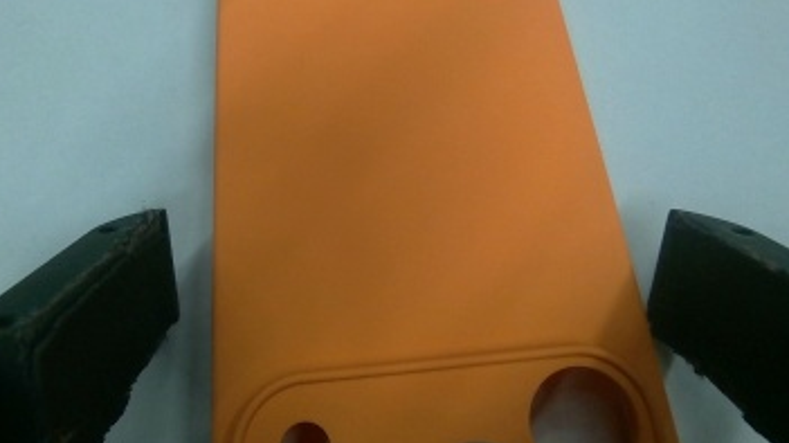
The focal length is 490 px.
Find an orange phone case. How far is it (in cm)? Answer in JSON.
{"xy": [423, 273], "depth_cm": 8.5}
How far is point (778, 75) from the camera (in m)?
0.114
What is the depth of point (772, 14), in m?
0.120
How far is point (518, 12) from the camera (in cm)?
9.4
